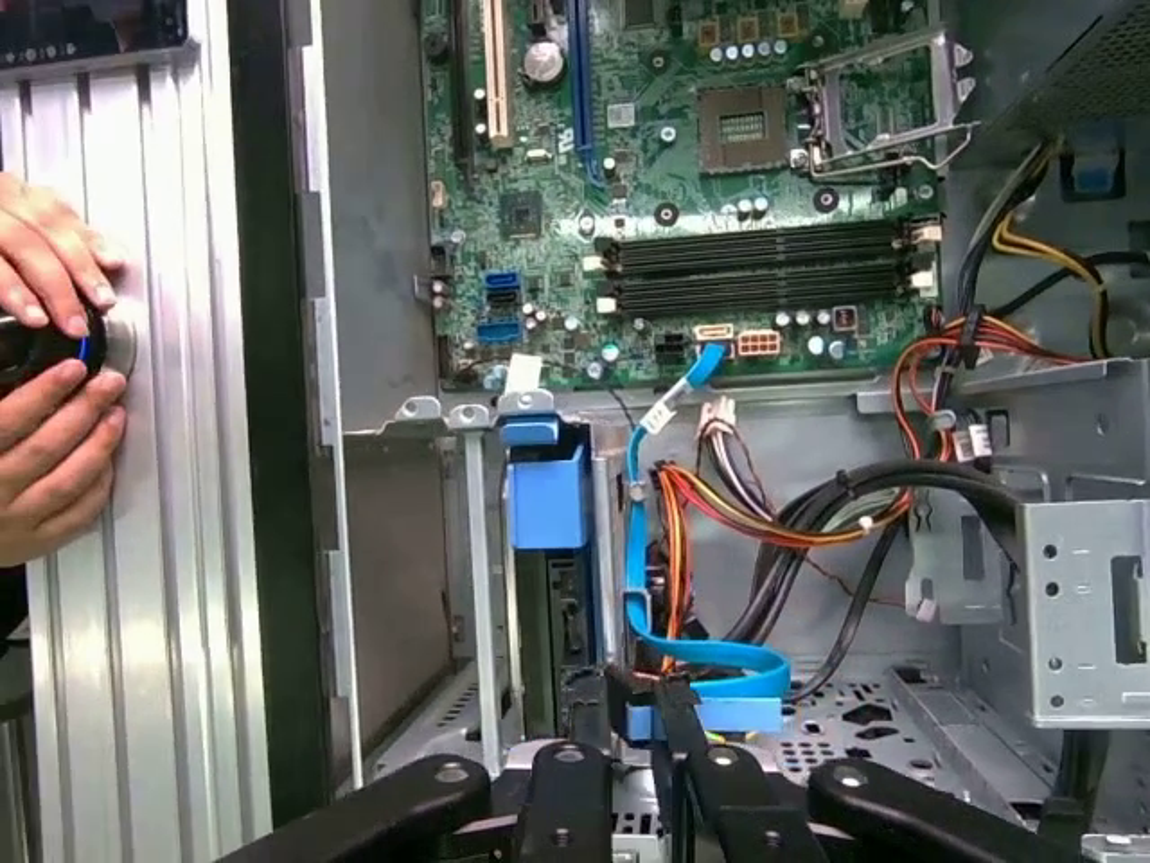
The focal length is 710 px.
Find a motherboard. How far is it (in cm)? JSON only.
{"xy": [633, 205], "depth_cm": 34.9}
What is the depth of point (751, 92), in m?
0.337
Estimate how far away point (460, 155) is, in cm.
35.5
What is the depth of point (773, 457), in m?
0.349
